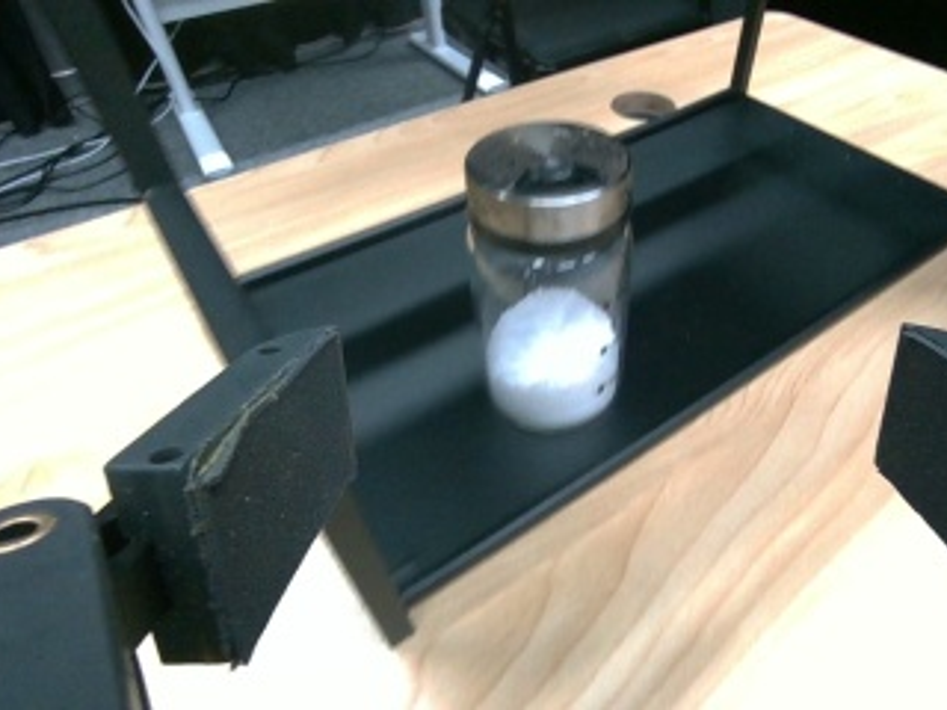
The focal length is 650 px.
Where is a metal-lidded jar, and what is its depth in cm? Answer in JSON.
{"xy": [548, 273], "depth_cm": 21.4}
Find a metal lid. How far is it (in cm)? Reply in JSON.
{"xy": [551, 193], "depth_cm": 19.7}
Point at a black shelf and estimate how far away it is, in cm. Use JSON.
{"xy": [767, 223], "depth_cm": 37.2}
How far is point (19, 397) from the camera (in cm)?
27.9
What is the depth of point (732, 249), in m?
0.354
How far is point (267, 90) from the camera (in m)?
2.142
